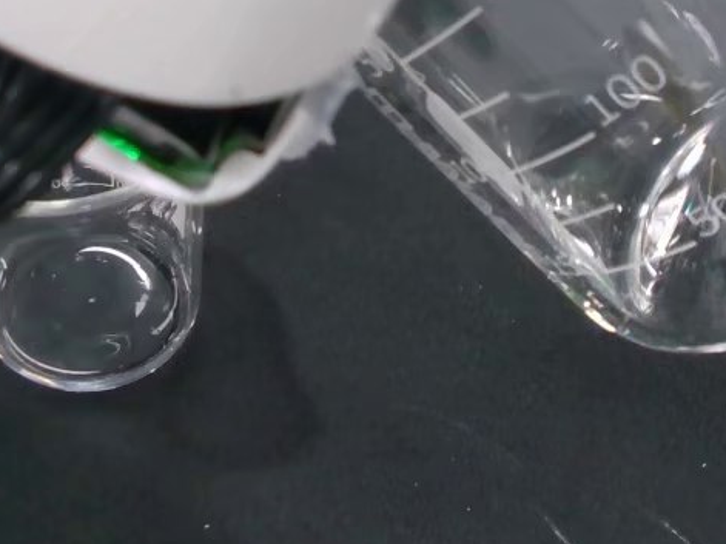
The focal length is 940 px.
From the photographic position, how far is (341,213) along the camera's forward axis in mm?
315

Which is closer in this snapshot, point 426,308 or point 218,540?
point 218,540

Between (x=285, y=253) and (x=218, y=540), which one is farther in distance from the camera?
(x=285, y=253)

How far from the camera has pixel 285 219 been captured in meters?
0.310

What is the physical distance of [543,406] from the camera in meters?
0.291

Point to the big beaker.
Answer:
[640, 136]

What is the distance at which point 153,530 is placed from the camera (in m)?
0.253

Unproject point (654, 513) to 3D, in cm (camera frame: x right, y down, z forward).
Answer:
(8.5, 7.1, 27.9)

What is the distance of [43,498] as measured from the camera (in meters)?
0.252

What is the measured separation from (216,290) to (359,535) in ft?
0.282

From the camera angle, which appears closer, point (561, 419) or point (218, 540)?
point (218, 540)

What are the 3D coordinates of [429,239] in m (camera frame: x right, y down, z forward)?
(0.022, -0.011, 0.315)

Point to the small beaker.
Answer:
(85, 298)

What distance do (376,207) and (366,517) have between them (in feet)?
0.345

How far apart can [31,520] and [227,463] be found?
2.05 inches

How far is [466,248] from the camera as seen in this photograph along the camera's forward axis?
0.315 meters

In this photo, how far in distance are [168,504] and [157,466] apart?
1.1 cm

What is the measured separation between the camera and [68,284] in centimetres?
28.1

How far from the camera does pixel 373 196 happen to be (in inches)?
12.60
